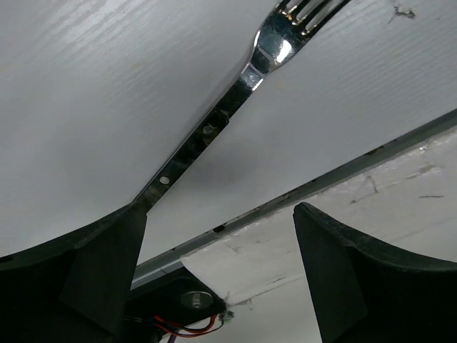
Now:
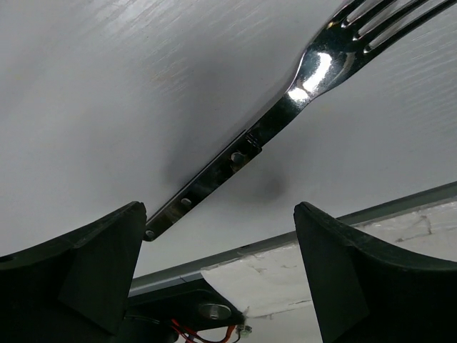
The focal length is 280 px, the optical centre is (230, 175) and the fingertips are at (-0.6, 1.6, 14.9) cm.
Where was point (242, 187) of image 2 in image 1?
[213, 162]
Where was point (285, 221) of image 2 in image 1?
[255, 195]
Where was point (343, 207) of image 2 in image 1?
[304, 175]
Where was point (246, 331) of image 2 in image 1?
[229, 316]
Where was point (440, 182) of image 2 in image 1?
[377, 144]
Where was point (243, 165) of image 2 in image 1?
[214, 137]
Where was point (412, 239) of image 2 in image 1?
[363, 199]
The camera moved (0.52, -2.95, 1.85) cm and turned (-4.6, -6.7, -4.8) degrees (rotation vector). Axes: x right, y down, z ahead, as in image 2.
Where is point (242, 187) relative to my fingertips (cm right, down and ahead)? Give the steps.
Same point in image 1: (213, 162)
Lens distortion: small
Corrected for the turn = (213, 162) rotated by (4.6, 6.7, 4.8) degrees = (248, 139)
Disparity in y = 139 - 187 = -48 px
Pixels from centre = 139 - 175 = -36 px
Depth = (focal length * move down - pixels from centre * move ahead) / disparity = (280 * (-2.95) - (-36) * 1.85) / (-48) = (-826 - (-66.6)) / (-48) = -759.4 / (-48) = 15.8 cm
Right of the camera = (x - centre x) * depth / focal length = (242 - 230) * 15.8 / 280 = 0.7 cm
Down from the camera = (y - centre y) * depth / focal length = (187 - 175) * 15.8 / 280 = 0.7 cm
Offset = (right, down, depth) - fingertips = (0.7, 0.7, 15.8) - (-0.6, 1.6, 14.9) = (1.3, -0.9, 0.9) cm
Between the fingers? maybe
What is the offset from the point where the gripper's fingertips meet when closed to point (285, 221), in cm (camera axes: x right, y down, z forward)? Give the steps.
Same point in image 1: (255, 195)
Lens distortion: small
Corrected for the turn = (255, 195) rotated by (4.6, 6.7, 4.8) degrees = (288, 176)
Disparity in y = 176 - 221 = -45 px
Pixels from centre = 176 - 175 = 1 px
Depth = (focal length * move down - pixels from centre * move ahead) / disparity = (280 * (-2.95) - 1 * 1.85) / (-45) = (-826 - 1.85) / (-45) = -827.85 / (-45) = 18.4 cm
Right of the camera = (x - centre x) * depth / focal length = (285 - 230) * 18.4 / 280 = 3.6 cm
Down from the camera = (y - centre y) * depth / focal length = (221 - 175) * 18.4 / 280 = 3.0 cm
Offset = (right, down, depth) - fingertips = (3.6, 3.0, 18.4) - (-0.6, 1.6, 14.9) = (4.2, 1.4, 3.5) cm
Between the fingers? no
